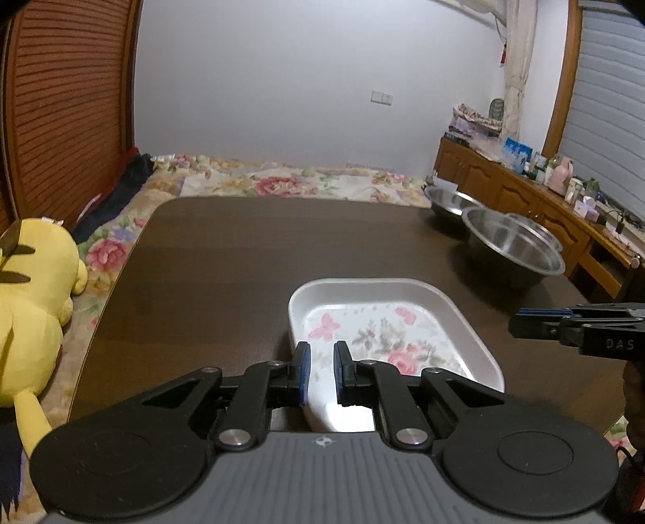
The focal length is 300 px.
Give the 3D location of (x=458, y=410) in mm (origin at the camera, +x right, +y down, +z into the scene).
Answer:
(35, 34, 69)

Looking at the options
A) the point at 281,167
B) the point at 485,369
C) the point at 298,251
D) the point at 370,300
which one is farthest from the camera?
the point at 281,167

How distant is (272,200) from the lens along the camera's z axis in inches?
17.75

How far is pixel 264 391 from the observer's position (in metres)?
0.08

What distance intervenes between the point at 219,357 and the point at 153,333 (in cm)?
6.5

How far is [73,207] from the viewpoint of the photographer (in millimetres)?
672

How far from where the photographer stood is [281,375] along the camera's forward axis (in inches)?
4.10

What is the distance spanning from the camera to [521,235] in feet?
1.37

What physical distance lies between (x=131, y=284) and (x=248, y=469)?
280 millimetres

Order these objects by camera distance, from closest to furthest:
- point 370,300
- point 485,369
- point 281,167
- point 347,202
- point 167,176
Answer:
point 485,369 < point 370,300 < point 347,202 < point 167,176 < point 281,167

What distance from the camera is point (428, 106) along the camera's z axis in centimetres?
197.4

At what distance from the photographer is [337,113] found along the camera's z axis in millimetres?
1938

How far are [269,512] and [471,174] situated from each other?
2.22 meters

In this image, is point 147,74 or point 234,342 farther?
point 147,74

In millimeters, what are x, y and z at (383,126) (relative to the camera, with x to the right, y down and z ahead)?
(436, -1174, 2049)

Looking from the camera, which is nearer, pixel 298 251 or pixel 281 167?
pixel 298 251

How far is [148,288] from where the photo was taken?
0.851ft

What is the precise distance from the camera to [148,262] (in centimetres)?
29.1

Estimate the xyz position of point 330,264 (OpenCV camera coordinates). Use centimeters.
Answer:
(0.6, -1.9, 33.7)

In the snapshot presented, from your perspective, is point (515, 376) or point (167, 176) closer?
point (515, 376)

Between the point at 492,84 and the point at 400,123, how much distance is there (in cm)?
97.5

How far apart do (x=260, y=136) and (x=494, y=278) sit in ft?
6.57

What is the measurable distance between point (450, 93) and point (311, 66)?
1.12m
